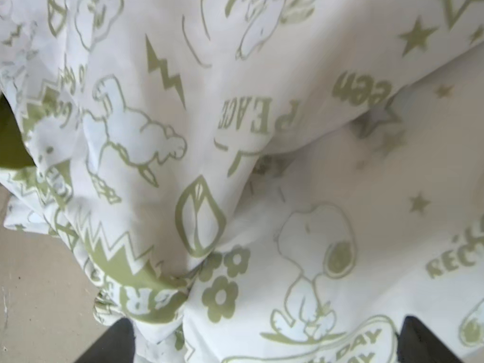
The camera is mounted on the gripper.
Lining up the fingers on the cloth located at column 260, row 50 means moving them 0.00 meters to the left and 0.07 meters up.
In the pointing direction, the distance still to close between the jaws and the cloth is 0.05 meters.
